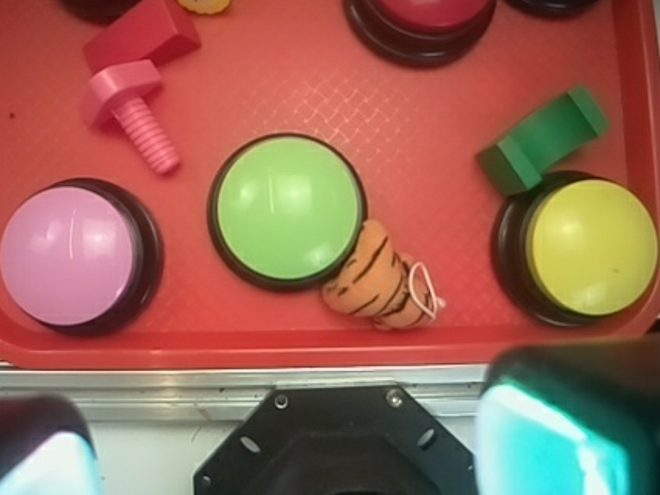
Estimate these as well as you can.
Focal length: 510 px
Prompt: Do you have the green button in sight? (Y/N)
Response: Y

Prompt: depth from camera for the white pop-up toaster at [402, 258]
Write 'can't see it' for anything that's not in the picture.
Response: can't see it

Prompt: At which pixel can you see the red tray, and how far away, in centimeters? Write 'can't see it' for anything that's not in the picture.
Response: [319, 101], 29.6 centimetres

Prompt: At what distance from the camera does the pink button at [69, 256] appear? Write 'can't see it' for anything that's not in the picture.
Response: 24.8 centimetres

